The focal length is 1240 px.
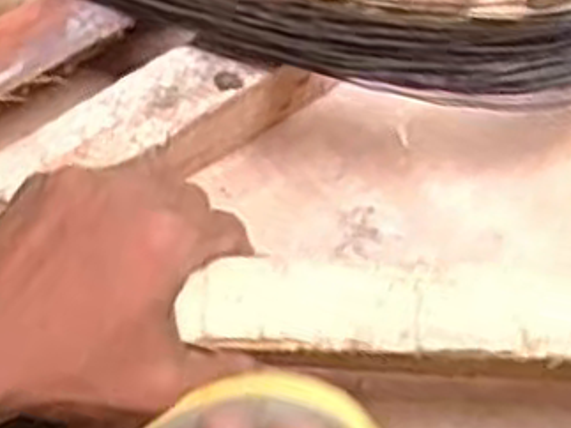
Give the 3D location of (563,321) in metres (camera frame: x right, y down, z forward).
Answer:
(0.098, 0.038, 0.452)

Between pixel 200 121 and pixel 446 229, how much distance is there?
128 mm

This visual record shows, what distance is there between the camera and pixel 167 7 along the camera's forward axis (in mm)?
537

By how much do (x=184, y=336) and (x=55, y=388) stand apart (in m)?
0.06

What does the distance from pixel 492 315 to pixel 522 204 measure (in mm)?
146

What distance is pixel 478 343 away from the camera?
444mm

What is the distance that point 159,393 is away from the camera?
41.4 centimetres

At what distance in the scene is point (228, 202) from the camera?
1.888 ft

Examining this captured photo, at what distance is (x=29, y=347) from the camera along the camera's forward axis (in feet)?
1.28

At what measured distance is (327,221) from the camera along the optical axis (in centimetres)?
57.5

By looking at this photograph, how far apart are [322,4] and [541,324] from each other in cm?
16.2

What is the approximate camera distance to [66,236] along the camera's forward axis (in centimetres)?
41.1

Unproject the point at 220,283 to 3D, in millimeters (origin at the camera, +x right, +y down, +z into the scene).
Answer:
(-24, 25, 447)

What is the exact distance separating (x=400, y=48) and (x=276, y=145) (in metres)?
0.10

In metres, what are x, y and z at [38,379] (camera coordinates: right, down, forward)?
(-0.078, 0.052, 0.388)

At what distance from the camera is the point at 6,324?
1.293 ft

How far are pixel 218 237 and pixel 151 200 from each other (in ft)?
0.09

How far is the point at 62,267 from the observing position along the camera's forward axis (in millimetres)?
406
